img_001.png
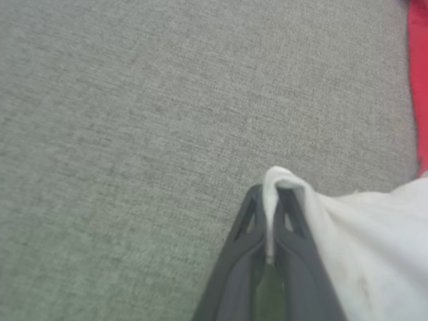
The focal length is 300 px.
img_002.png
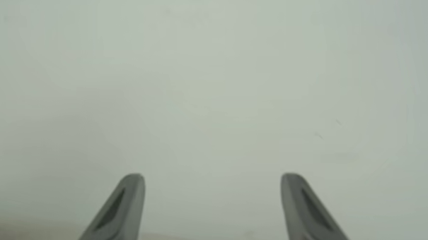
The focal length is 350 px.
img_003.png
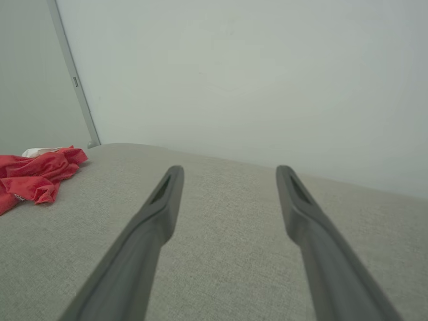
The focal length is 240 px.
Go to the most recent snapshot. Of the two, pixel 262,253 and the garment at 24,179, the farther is the garment at 24,179.
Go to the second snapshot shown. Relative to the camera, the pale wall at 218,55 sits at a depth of 21 inches.
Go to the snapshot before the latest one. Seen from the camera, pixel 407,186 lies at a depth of 21 inches.
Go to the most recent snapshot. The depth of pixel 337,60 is 18 inches.
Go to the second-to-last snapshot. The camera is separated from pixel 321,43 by 20 inches.
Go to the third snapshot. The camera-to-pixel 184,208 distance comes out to 14 inches.
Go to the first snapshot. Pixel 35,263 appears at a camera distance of 4 inches.
